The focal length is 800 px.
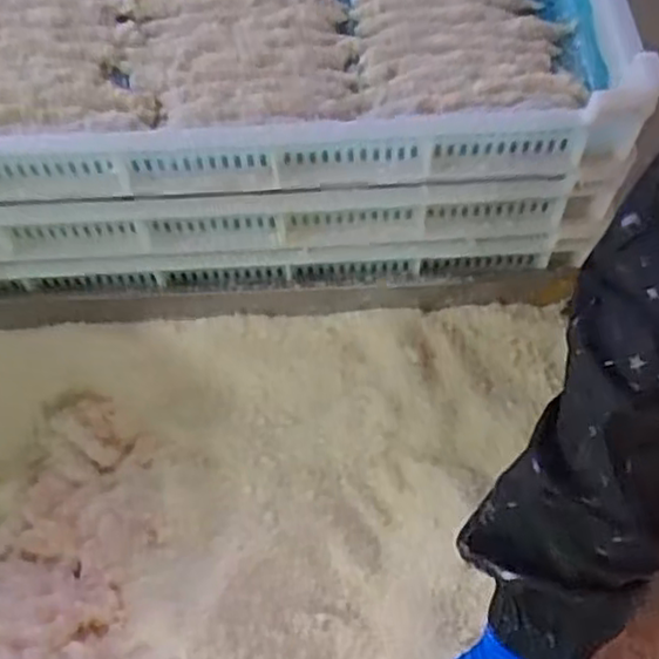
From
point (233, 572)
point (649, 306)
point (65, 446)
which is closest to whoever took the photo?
point (649, 306)

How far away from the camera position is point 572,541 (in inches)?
15.91

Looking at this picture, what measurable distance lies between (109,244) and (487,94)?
287 millimetres

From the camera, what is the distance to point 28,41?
60.3cm

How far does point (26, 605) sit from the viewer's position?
1.690 feet

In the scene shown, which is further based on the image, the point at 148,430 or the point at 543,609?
the point at 148,430

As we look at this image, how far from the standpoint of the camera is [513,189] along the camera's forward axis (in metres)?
0.555

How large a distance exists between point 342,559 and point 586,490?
21.7 centimetres

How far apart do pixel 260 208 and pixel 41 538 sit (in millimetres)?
281

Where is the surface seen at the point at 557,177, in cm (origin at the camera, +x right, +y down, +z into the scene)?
(15.6, -10.2, 55.1)

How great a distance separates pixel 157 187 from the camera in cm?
55.7

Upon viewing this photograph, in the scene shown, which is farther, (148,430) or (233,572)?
(148,430)

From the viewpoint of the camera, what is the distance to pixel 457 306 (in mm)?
642

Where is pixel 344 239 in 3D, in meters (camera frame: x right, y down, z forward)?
(0.012, -0.064, 0.600)

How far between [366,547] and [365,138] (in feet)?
0.923

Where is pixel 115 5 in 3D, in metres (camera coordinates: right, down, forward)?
(-0.158, -0.238, 0.626)

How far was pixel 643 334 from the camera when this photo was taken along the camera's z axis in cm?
37.6

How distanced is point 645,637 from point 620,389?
0.184 meters

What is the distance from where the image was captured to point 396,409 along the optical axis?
606 millimetres

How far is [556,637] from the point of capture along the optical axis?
0.404 meters

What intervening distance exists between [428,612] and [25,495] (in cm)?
30.0

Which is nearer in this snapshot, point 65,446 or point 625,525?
point 625,525

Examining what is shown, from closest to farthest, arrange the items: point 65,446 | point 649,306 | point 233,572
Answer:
point 649,306 < point 233,572 < point 65,446
